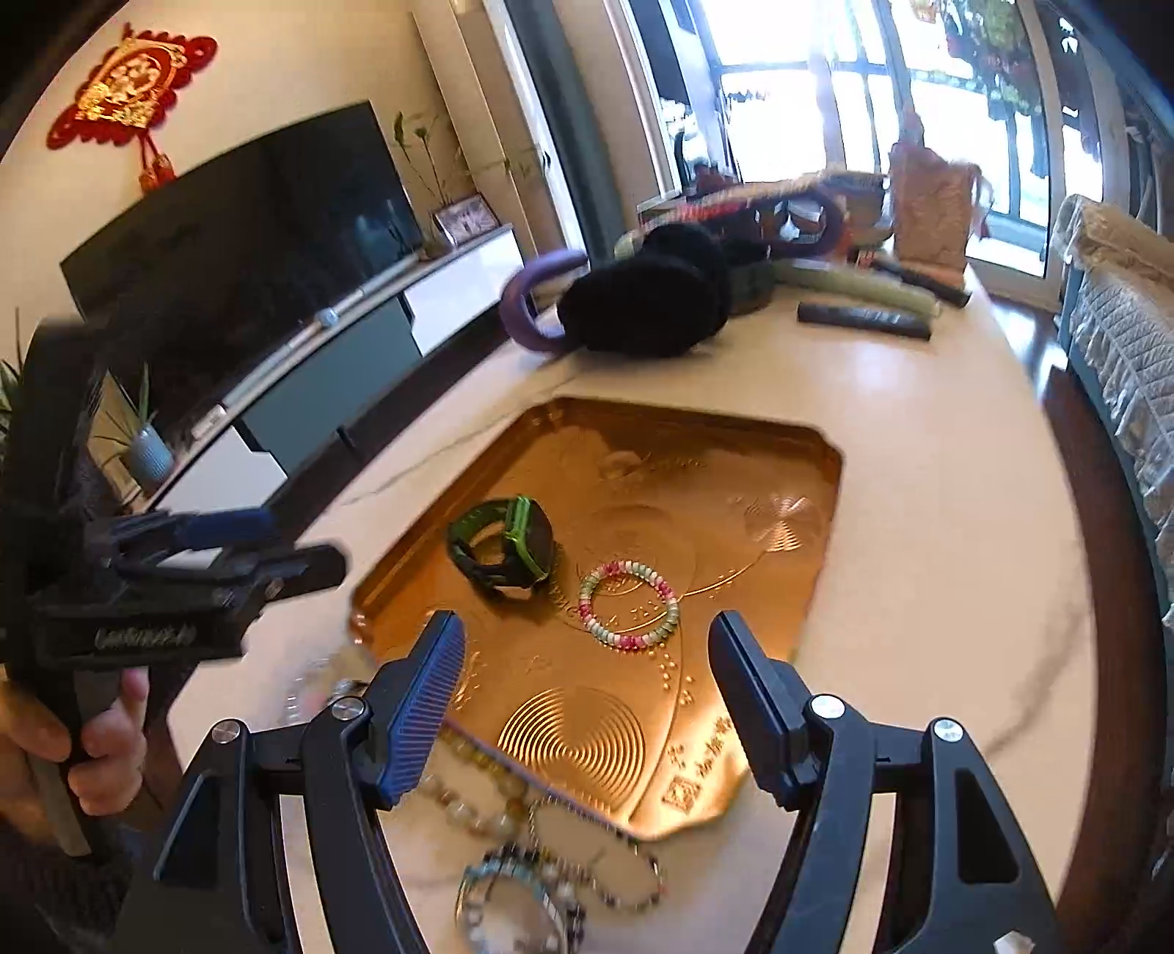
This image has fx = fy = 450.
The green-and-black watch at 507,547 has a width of 65 mm.
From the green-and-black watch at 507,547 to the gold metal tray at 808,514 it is 173 mm.
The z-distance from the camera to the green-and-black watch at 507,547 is 239 mm.
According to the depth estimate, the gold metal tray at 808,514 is 241 mm from the camera.
